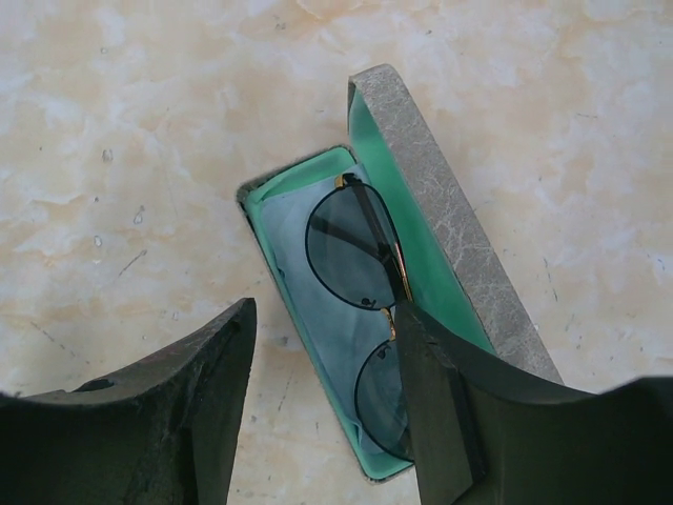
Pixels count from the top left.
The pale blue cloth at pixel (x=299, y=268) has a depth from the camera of 0.211 m.
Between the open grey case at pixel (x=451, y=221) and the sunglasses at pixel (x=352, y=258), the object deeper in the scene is the sunglasses.
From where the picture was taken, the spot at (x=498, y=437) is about 0.062 m away.
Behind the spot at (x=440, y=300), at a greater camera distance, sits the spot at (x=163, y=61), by 0.068 m.
